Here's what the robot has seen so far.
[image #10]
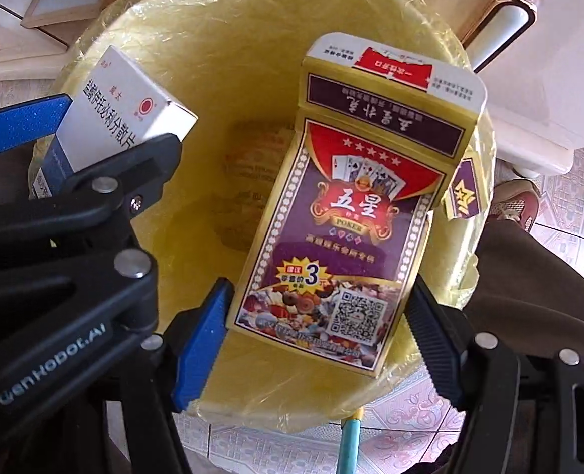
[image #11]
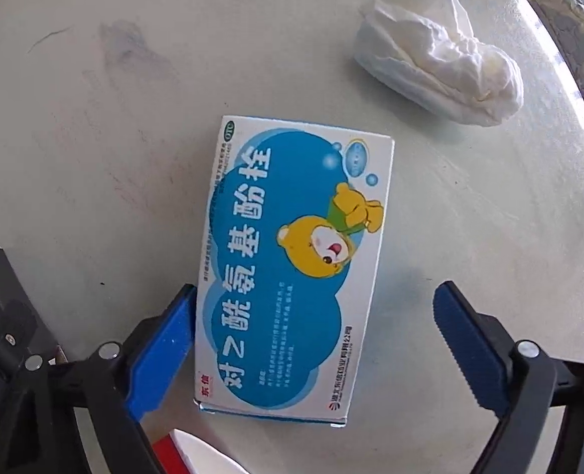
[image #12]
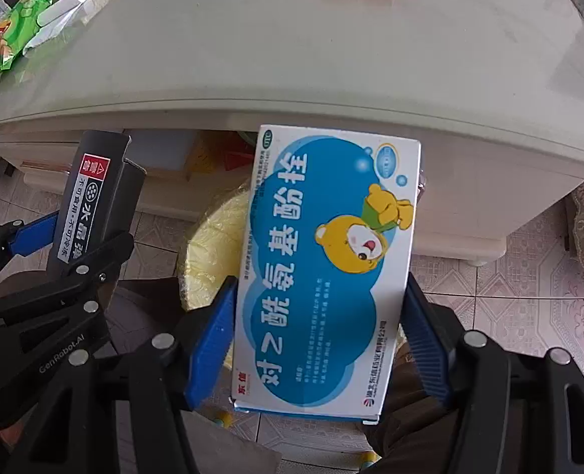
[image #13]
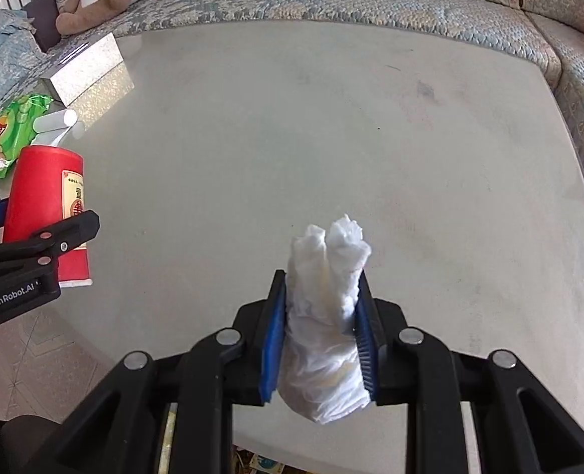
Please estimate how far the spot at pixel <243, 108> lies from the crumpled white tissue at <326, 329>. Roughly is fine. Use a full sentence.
The vector from the spot at pixel <243, 108> to the crumpled white tissue at <326, 329> has a length of 14 in.

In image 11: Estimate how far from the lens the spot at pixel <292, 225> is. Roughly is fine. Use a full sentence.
From the lens, the spot at pixel <292, 225> is about 4 in away.

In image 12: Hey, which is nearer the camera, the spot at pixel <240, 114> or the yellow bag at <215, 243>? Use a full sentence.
The nearer to the camera, of the spot at pixel <240, 114> and the yellow bag at <215, 243>, is the spot at pixel <240, 114>.

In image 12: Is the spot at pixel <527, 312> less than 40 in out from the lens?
yes

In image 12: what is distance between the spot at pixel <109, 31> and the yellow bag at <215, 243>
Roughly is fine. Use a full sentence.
The segment joining the spot at pixel <109, 31> and the yellow bag at <215, 243> has a length of 13 in.

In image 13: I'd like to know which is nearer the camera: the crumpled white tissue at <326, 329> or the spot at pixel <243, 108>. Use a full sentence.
Of the crumpled white tissue at <326, 329> and the spot at pixel <243, 108>, the camera is closer to the crumpled white tissue at <326, 329>.

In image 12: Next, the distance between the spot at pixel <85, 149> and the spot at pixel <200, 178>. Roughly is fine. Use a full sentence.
Between the spot at pixel <85, 149> and the spot at pixel <200, 178>, the distance is 18 in.

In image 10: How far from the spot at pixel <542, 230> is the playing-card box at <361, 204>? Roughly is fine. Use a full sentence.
The distance separating the playing-card box at <361, 204> and the spot at pixel <542, 230> is roughly 18 in.

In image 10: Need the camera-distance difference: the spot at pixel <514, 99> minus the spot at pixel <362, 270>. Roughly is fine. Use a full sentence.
The distance from the camera to the spot at pixel <514, 99> exceeds that to the spot at pixel <362, 270> by 4 in.

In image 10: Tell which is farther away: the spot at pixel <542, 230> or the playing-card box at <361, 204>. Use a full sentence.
Ranking the spot at pixel <542, 230> and the playing-card box at <361, 204> by depth, the farther comes out as the spot at pixel <542, 230>.

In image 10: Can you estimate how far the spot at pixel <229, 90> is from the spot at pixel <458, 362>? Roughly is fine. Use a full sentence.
The spot at pixel <229, 90> lies at a distance from the spot at pixel <458, 362> of about 11 in.

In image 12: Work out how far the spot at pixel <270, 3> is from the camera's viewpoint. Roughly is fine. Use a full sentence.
The distance from the camera to the spot at pixel <270, 3> comes out to 9 in.

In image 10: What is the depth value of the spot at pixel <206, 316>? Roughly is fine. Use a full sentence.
The camera is separated from the spot at pixel <206, 316> by 4 in.

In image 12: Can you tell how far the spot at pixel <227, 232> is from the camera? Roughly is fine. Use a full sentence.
The spot at pixel <227, 232> has a depth from the camera of 16 in.

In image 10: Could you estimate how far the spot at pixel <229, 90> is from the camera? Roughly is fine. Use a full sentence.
Along the camera's viewing axis, the spot at pixel <229, 90> is 10 in out.

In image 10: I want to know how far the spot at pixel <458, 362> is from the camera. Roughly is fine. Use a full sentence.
In camera coordinates, the spot at pixel <458, 362> has a depth of 3 in.

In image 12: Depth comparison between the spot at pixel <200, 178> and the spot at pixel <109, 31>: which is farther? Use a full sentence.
Between the spot at pixel <200, 178> and the spot at pixel <109, 31>, the greater distance from the camera belongs to the spot at pixel <200, 178>.

